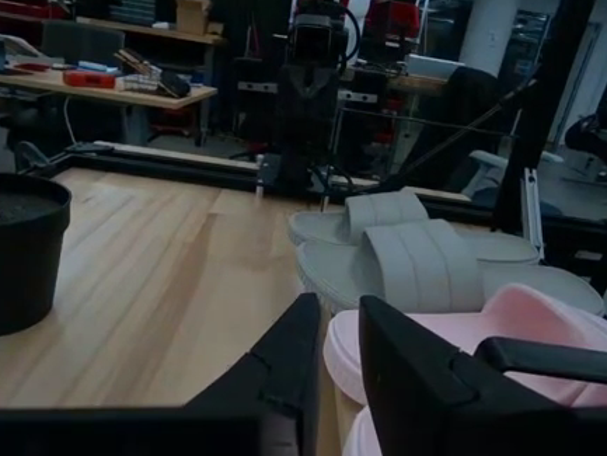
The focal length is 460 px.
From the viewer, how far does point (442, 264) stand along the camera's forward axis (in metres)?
0.346

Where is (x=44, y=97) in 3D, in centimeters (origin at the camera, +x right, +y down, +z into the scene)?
(-134.9, -67.8, 234.9)

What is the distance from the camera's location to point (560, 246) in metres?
0.775

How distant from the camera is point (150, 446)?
0.033 meters

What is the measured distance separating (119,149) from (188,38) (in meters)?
4.503

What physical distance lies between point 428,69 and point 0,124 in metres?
2.325

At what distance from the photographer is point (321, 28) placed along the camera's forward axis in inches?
21.46

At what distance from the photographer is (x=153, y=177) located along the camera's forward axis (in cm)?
75.4

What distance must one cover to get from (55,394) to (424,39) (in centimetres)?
475.3

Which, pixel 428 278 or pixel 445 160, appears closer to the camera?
pixel 428 278

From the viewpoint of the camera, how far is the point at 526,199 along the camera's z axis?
722mm

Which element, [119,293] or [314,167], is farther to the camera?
[314,167]

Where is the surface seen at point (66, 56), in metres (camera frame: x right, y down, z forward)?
(-1.423, -1.026, 2.721)

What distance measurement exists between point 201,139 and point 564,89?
3.833m

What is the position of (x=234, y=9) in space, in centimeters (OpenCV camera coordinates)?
(-73.8, -234.4, 490.9)

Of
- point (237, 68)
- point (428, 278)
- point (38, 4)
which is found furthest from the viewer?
point (38, 4)

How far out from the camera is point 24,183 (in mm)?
393

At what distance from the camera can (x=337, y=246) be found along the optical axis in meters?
0.419

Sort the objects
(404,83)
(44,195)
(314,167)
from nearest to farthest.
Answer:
(44,195)
(314,167)
(404,83)

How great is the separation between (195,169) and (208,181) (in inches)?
1.73

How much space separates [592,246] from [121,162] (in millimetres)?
814

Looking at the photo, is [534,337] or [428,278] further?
[428,278]

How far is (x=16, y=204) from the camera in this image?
1.215 ft
